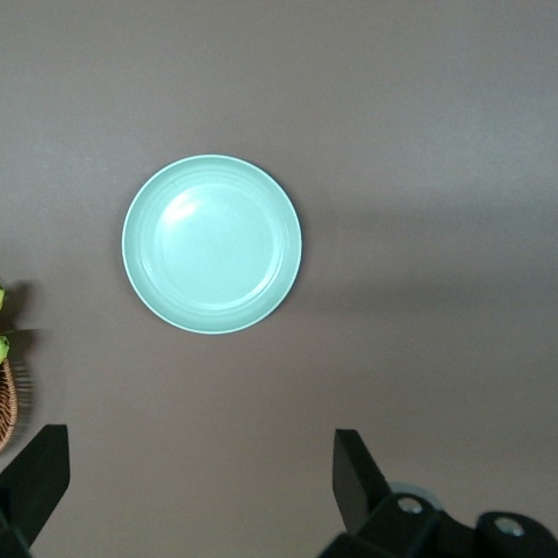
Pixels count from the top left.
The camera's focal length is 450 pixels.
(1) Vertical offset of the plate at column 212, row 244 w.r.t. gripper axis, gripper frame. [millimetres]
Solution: 76 mm up
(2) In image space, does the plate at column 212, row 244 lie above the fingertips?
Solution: Yes
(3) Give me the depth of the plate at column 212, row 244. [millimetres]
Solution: About 515 mm
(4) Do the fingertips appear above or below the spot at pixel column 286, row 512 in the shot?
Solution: Above
